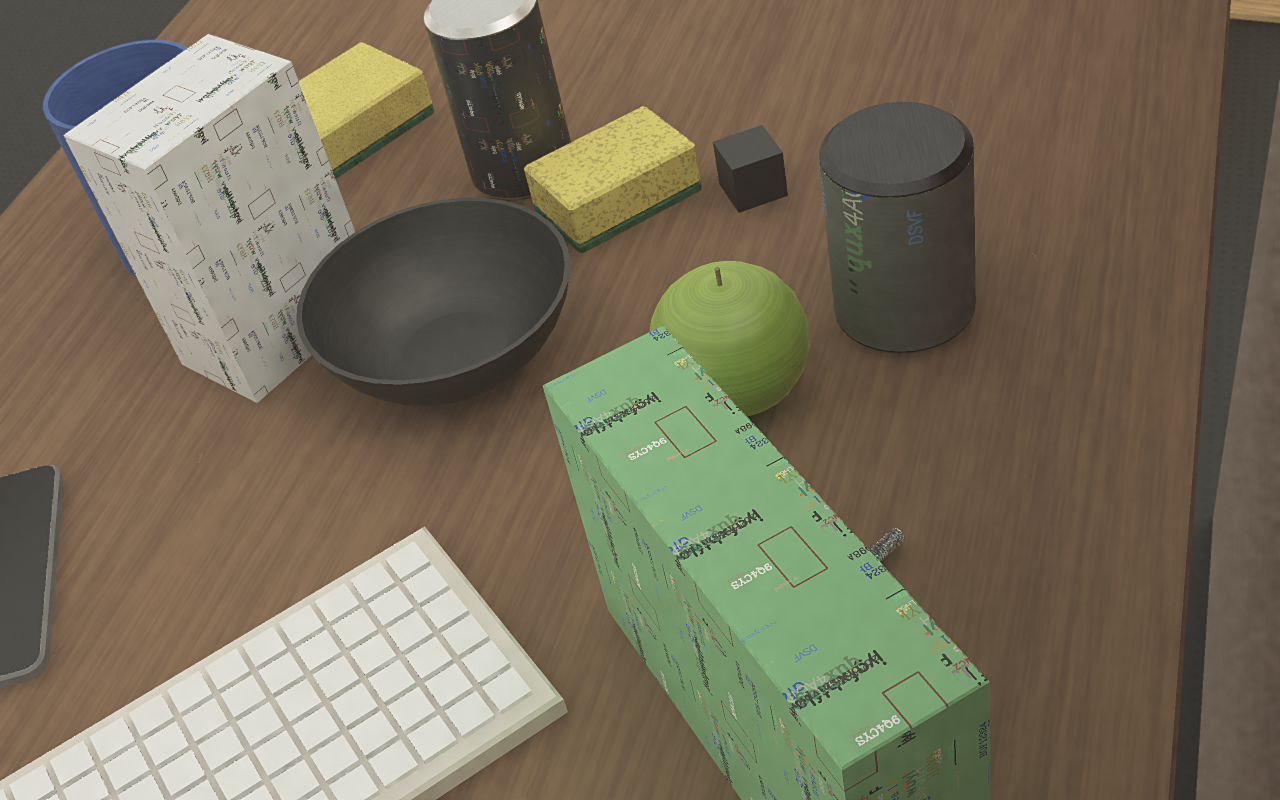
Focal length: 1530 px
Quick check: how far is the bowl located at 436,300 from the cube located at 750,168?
Approximately 7.7 inches.
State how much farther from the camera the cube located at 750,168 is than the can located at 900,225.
The cube located at 750,168 sits 5.9 inches further back.
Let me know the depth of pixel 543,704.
Close to 26.0 inches.
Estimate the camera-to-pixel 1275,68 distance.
Somewhere near 96.1 inches.
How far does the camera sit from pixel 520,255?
It's about 33.9 inches away.
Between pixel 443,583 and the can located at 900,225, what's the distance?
Close to 10.8 inches.
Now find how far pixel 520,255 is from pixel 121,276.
My estimate is 10.7 inches.
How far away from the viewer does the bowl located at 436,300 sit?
That's 34.5 inches.
